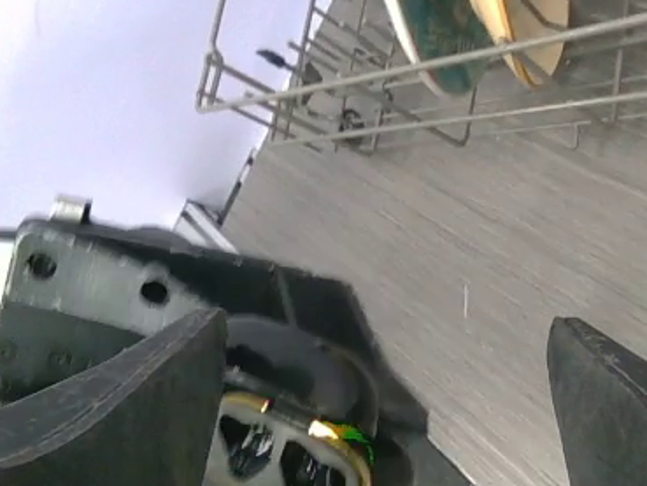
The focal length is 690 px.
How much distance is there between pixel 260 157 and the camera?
2.346ft

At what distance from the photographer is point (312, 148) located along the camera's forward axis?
650 mm

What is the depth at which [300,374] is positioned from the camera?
6.60 inches

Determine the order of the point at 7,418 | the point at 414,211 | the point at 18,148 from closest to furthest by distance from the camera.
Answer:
the point at 7,418 < the point at 414,211 < the point at 18,148

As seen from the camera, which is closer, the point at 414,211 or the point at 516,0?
the point at 516,0

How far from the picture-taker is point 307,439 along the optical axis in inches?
6.16

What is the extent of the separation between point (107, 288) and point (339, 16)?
52.0 centimetres

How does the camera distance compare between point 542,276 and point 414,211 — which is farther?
point 414,211

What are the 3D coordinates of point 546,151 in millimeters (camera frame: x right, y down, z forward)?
(157, -64, 471)

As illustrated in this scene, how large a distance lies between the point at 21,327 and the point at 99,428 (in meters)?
0.132

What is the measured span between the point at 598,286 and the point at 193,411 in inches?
13.90

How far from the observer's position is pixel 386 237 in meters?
0.566

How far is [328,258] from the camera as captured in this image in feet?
2.003

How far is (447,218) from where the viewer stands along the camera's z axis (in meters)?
0.524

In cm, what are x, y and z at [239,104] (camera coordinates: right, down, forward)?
(-5.4, -9.1, 46.0)

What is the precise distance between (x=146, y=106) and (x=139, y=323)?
21.85 inches

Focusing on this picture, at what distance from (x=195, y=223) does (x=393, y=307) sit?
0.308 meters

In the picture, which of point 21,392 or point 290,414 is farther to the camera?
point 21,392

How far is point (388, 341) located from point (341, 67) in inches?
10.28

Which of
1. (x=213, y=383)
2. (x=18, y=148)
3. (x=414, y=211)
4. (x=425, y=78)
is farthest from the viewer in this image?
(x=18, y=148)

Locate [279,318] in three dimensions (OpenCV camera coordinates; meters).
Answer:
(-0.013, 0.023, 0.213)

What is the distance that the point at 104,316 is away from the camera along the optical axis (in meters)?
0.196

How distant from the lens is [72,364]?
21.3 cm
